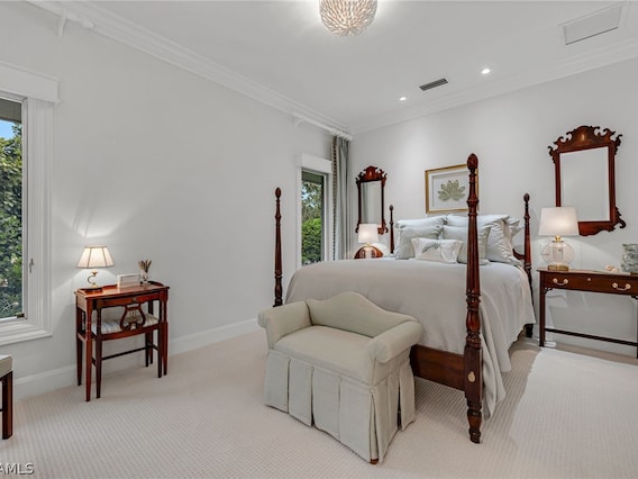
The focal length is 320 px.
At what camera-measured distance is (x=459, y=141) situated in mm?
4158

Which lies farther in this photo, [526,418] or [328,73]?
[328,73]

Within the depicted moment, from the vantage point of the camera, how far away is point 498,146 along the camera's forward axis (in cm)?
388

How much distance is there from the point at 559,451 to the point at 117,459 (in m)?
2.33

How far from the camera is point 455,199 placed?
4177mm

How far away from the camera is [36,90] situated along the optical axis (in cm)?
228

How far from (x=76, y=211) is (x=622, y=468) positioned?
149 inches

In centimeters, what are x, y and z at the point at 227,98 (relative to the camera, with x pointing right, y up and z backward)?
(-104, 160, -358)

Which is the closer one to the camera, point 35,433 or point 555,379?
point 35,433

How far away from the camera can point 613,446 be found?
174cm

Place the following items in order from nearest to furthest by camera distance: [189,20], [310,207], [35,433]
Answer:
[35,433]
[189,20]
[310,207]

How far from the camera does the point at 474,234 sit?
1.85 m

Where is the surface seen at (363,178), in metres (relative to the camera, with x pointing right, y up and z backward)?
(0.71, 0.98, -5.10)

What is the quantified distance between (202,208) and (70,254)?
4.04ft

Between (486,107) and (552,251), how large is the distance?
1886 mm

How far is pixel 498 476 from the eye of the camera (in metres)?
1.53

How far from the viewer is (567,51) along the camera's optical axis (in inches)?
126

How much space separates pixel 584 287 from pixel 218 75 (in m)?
4.24

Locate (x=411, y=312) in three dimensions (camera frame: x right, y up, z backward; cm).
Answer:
(60, -47, -208)

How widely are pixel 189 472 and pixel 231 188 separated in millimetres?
2733

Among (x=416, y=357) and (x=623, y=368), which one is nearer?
(x=416, y=357)

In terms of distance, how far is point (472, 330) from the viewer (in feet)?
5.85

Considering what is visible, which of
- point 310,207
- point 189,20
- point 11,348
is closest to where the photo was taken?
point 11,348
